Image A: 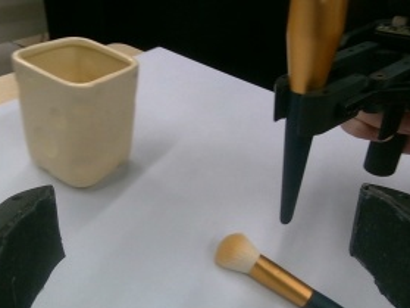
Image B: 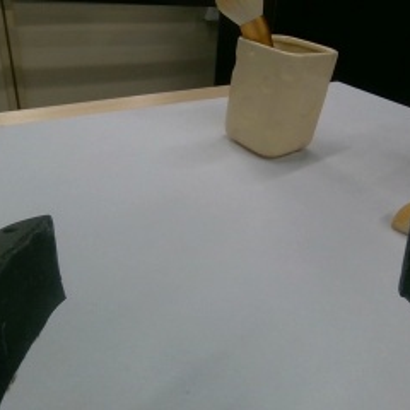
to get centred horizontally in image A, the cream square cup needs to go right.
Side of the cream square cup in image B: right.
